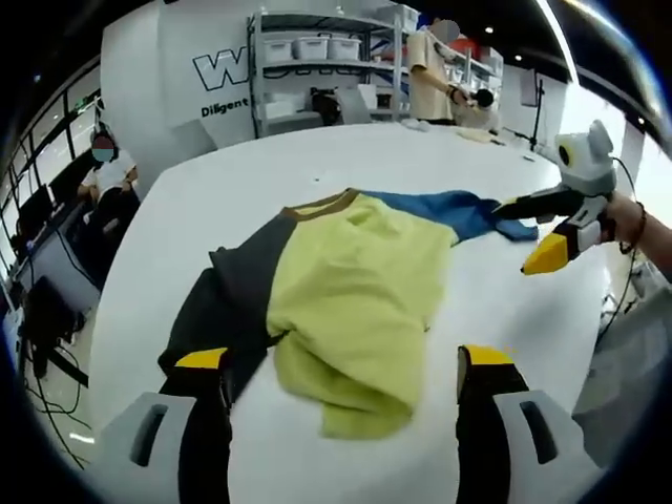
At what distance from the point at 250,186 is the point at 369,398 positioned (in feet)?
1.50

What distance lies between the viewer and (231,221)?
0.35 meters

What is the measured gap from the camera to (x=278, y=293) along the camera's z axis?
0.750 ft

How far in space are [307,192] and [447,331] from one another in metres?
0.34

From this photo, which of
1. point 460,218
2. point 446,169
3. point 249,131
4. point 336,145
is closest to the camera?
point 460,218

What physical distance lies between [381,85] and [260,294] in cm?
329.9

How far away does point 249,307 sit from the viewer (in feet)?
0.69

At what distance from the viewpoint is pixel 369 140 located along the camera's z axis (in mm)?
741

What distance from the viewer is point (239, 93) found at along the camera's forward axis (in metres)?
1.79

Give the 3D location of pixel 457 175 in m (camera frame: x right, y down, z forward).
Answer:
(0.304, -0.199, 0.507)

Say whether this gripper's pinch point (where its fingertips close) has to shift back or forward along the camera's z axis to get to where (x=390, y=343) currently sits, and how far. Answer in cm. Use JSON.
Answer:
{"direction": "forward", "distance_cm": 2.0}

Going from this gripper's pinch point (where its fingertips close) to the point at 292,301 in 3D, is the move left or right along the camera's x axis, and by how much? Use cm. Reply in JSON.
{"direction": "left", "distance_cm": 4.3}

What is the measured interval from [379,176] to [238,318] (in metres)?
0.40

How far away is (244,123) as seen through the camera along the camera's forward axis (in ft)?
6.58

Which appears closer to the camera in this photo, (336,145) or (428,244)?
(428,244)

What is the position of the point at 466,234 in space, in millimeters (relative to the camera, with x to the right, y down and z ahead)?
(193, -26, 305)

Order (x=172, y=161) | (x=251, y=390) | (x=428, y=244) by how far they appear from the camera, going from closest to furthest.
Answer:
(x=251, y=390) < (x=428, y=244) < (x=172, y=161)

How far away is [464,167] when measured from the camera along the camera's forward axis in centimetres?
56.7

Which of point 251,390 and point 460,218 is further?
point 460,218

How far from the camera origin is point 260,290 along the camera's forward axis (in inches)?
9.13

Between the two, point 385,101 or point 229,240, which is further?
point 385,101

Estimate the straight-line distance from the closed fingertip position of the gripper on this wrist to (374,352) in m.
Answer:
0.04

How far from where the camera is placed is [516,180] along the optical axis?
1.790ft

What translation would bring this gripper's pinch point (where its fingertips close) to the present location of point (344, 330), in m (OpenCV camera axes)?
(0.005, 0.007, 0.033)

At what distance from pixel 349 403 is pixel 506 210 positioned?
275 millimetres

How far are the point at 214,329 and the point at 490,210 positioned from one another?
0.46 metres

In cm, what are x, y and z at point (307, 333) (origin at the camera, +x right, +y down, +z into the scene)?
(-2.6, 6.1, 15.9)
